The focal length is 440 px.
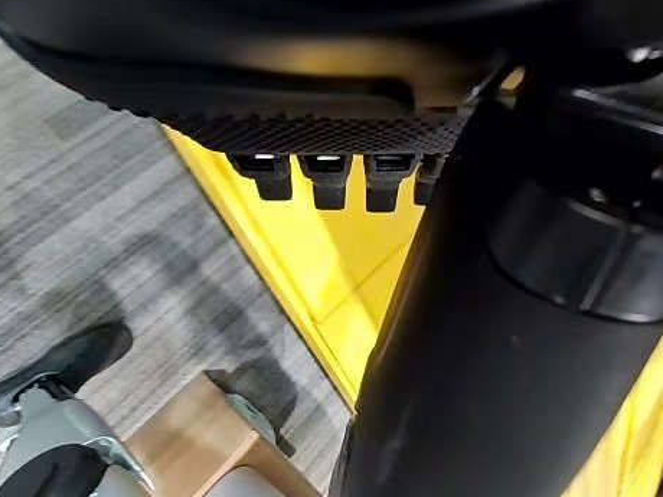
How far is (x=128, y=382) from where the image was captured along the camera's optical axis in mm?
706

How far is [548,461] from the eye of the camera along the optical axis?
6.6 cm

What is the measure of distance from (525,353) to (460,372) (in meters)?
0.010

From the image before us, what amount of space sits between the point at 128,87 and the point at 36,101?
62.9 cm

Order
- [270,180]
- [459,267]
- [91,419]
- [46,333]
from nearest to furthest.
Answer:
[459,267] → [270,180] → [91,419] → [46,333]

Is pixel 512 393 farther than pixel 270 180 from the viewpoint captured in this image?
No

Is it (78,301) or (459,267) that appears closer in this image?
(459,267)

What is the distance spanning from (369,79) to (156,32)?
2.7cm

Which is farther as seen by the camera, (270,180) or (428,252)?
(270,180)

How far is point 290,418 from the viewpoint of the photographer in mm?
956

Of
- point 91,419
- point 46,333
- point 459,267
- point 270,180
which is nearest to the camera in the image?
point 459,267

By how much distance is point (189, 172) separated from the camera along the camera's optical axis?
67.4 centimetres

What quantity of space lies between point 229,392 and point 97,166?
452 mm

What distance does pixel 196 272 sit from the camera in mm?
720

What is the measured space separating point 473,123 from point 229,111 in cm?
3.7

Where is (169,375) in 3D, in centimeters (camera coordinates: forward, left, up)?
(74.2, 26.4, -20.7)

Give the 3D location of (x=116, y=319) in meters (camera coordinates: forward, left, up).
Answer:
(0.670, 0.315, -0.103)

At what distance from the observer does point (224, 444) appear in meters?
0.628

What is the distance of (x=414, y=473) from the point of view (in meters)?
0.074

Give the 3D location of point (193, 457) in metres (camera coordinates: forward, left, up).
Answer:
(0.630, 0.190, -0.290)

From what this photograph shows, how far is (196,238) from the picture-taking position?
2.314ft

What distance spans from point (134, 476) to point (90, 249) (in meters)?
0.349

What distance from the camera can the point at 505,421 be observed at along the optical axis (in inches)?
2.57
